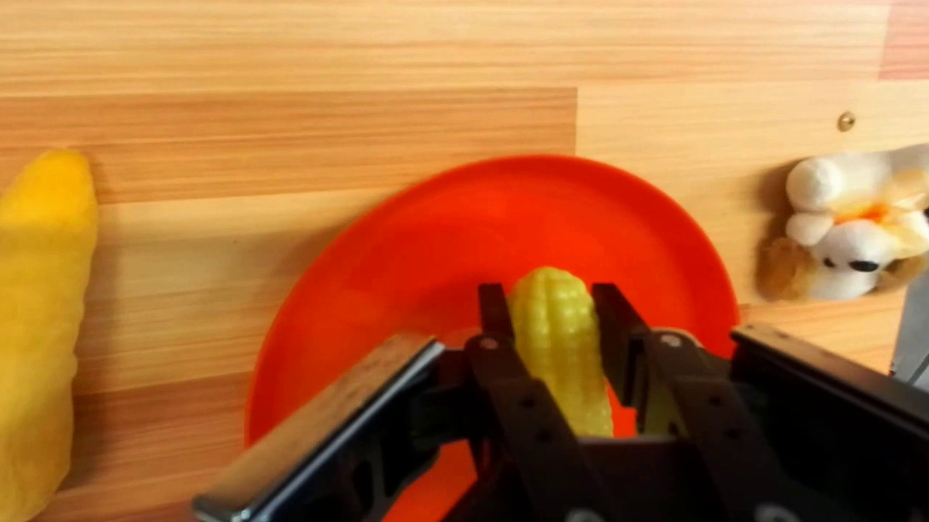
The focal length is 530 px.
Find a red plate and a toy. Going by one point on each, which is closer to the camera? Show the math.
Red plate: pixel (348, 304), depth ~ 19.1 cm
Toy: pixel (856, 233), depth ~ 21.3 cm
Compare the depths: 19.1 < 21.3
Closer to the camera: red plate
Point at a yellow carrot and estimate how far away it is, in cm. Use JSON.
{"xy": [41, 304], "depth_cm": 15.0}
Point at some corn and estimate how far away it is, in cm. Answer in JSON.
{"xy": [559, 341], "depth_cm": 16.0}
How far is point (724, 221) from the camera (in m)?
0.23
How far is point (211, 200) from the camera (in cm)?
17.3
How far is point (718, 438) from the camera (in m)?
0.09
